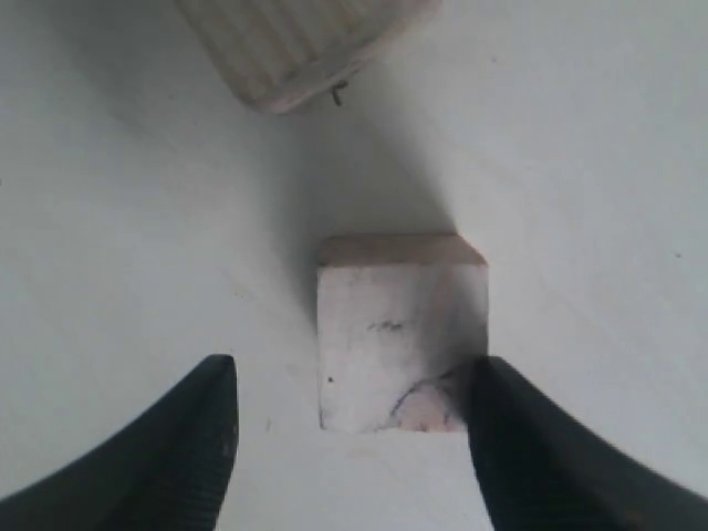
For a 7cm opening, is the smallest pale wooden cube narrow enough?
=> yes
